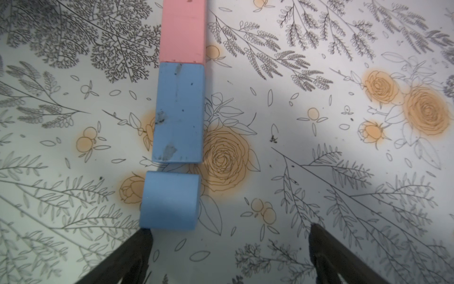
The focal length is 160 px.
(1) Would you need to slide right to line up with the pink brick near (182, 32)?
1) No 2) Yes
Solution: 1
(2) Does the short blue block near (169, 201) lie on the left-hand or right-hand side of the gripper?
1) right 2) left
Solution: 2
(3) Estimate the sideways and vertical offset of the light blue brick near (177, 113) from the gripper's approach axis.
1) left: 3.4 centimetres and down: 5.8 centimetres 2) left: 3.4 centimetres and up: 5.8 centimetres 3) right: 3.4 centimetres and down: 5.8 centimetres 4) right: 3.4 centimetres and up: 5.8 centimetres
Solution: 2
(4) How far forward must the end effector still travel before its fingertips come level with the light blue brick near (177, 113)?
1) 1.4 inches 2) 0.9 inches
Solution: 1
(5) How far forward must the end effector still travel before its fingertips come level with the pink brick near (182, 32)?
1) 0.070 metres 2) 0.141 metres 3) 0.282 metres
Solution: 1
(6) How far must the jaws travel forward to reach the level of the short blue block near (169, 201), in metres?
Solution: 0.006 metres
